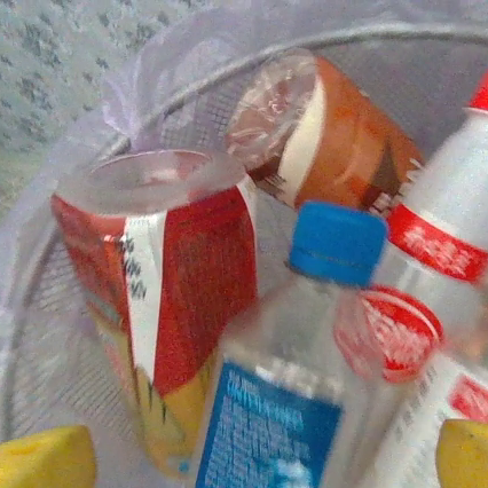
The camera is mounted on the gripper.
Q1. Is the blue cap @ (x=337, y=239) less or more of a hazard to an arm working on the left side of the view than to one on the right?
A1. less

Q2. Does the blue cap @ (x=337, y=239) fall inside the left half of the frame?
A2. no

